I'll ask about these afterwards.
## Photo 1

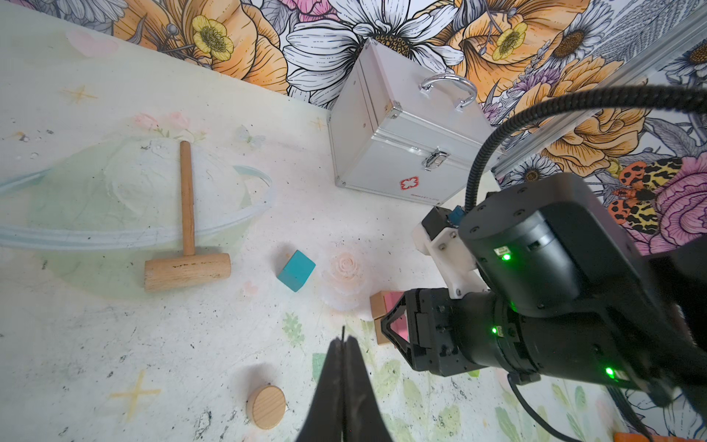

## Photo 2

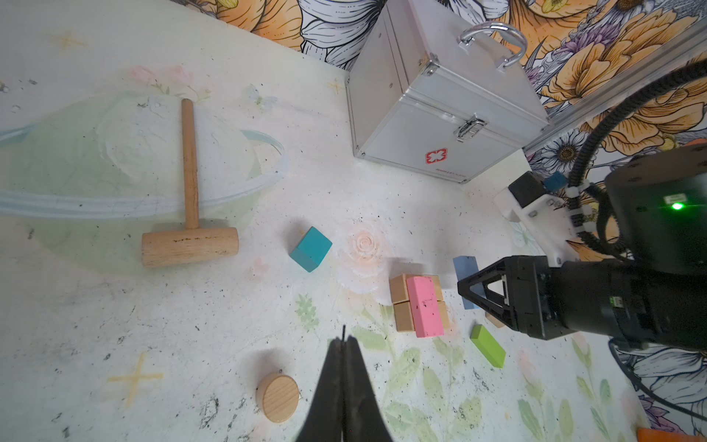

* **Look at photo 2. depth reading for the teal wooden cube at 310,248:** 25.9 centimeters.
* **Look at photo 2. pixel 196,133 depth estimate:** 28.5 centimeters.
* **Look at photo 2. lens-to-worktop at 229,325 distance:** 22.6 centimeters.
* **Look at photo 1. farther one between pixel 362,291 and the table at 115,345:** Pixel 362,291.
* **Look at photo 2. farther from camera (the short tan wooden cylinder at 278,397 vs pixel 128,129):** Pixel 128,129.
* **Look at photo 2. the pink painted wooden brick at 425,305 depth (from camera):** 27.8 centimeters.
